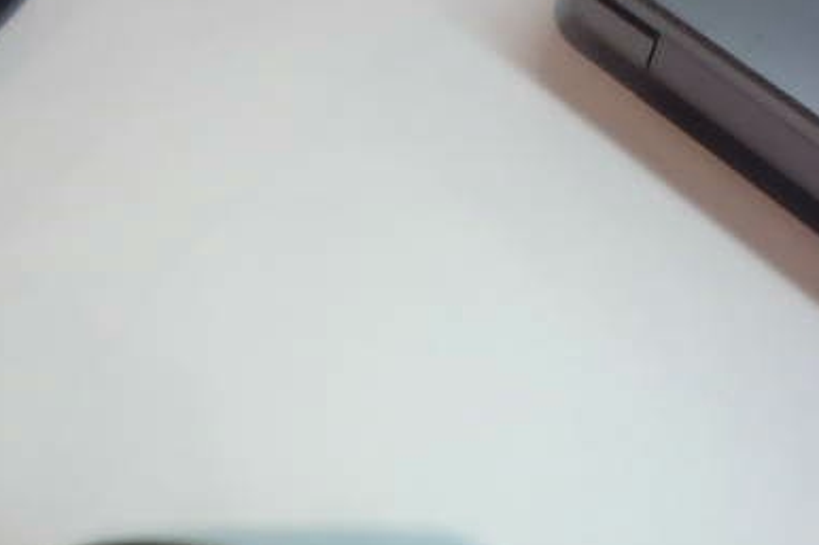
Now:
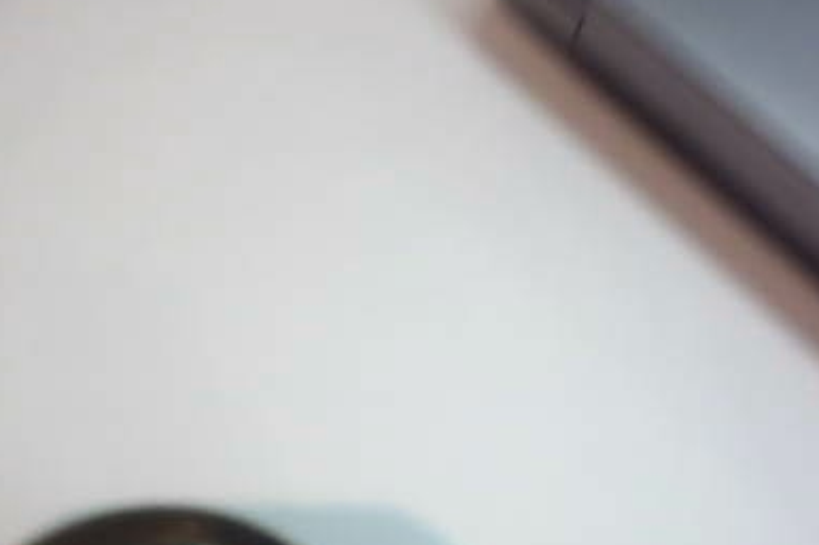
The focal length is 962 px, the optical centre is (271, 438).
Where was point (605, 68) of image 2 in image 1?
[679, 103]
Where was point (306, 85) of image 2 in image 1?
[355, 123]
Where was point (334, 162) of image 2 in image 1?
[383, 202]
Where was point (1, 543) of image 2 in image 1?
out of view
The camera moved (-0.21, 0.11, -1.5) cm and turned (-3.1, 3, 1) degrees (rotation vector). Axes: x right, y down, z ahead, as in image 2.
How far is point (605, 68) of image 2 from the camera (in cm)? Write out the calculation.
Match in image 1: (679, 103)
Lens distortion: small
With the camera's turn undone = (679, 103) rotated by (3.1, -3, -1) degrees = (622, 44)
Disparity in y = 44 - 68 = -24 px
Pixels from centre = 44 - 438 = -394 px
Depth = (focal length * move down - pixels from centre * move ahead) / disparity = (962 * 0.11 - (-394) * (-1.5)) / (-24) = (105.82 - 591) / (-24) = -485.18 / (-24) = 20.2 cm
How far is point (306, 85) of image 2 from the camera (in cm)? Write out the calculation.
Match in image 1: (355, 123)
Lens distortion: small
With the camera's turn undone = (355, 123) rotated by (3.1, -3, -1) degrees = (300, 64)
Disparity in y = 64 - 85 = -21 px
Pixels from centre = 64 - 438 = -374 px
Depth = (focal length * move down - pixels from centre * move ahead) / disparity = (962 * 0.11 - (-374) * (-1.5)) / (-21) = (105.82 - 561) / (-21) = -455.18 / (-21) = 21.7 cm
